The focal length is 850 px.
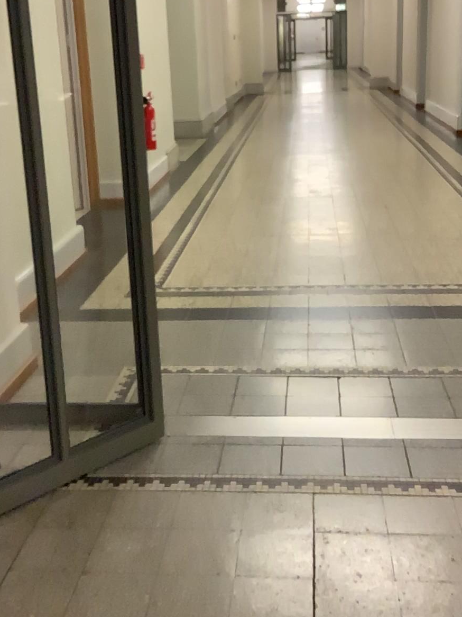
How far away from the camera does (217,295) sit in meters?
4.49

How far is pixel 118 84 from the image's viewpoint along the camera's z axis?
2.63 meters

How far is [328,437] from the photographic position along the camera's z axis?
9.64 ft

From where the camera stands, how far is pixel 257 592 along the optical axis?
217cm

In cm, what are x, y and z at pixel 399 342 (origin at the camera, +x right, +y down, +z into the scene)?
(75, 15, 380)

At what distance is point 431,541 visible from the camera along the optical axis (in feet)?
7.73

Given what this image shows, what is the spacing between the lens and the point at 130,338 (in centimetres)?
376

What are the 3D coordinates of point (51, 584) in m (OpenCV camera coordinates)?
(-0.46, 0.70, 2.22)

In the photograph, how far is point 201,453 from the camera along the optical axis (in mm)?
2847

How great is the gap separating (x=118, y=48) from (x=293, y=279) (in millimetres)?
2339

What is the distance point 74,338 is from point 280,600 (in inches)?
81.5

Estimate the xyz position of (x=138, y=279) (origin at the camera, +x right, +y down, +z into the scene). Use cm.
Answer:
(-31, -10, 284)

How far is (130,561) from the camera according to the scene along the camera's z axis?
2.30 metres

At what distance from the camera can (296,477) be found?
269 centimetres
